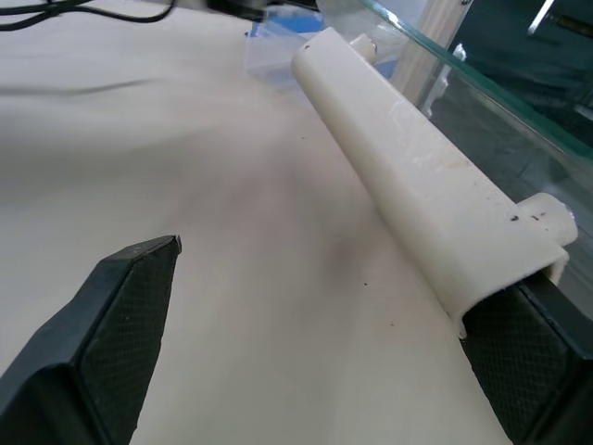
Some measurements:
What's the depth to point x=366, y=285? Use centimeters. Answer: approx. 23.6 cm
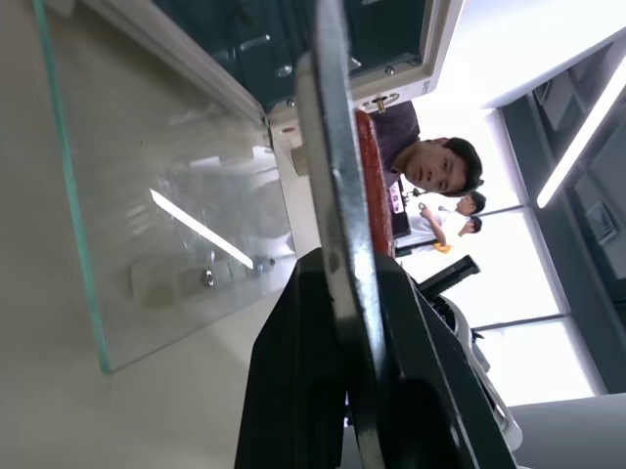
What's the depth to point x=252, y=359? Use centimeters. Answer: approx. 6.5 cm
